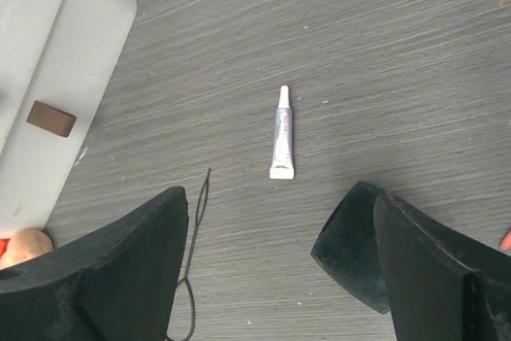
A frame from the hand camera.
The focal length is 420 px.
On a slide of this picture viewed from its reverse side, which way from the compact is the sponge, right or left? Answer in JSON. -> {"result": "right"}
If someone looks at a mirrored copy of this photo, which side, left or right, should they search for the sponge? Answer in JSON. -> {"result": "right"}
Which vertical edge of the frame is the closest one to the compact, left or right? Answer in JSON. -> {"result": "right"}
